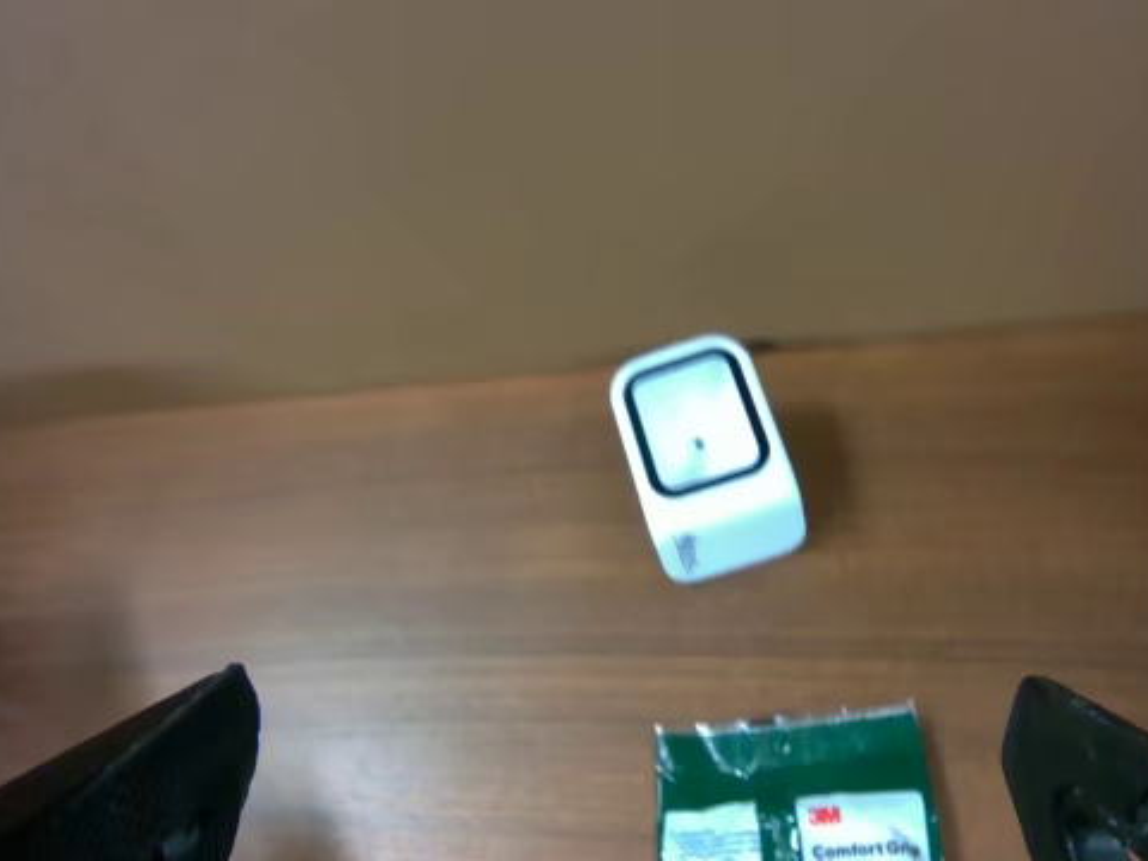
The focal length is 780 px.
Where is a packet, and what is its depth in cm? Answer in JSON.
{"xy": [785, 788], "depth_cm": 38.8}
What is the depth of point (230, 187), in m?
0.490
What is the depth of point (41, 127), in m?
0.462
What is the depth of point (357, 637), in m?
0.510
